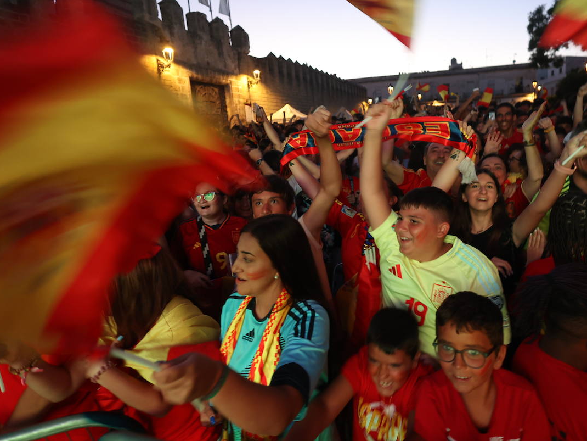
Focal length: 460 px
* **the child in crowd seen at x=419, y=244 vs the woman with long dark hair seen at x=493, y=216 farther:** woman with long dark hair
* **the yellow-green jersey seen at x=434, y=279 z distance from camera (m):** 1.34
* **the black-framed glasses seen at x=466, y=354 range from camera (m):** 1.12
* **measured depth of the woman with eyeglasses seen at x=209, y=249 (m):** 1.94
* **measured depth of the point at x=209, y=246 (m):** 1.94
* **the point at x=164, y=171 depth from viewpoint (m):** 0.76
